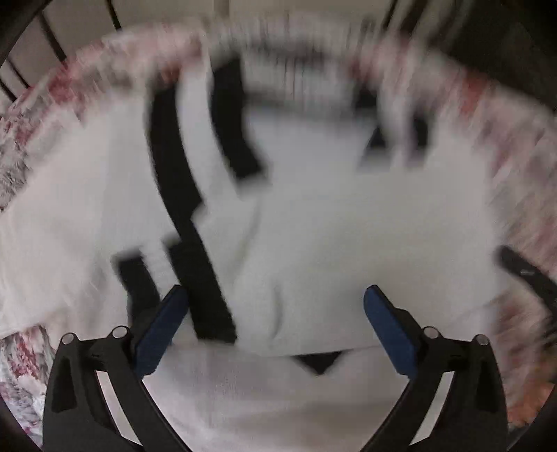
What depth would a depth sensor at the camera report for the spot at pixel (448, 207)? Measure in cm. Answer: 11.0
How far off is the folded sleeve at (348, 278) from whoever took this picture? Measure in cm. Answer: 10.4
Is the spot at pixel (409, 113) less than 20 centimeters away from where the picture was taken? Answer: yes
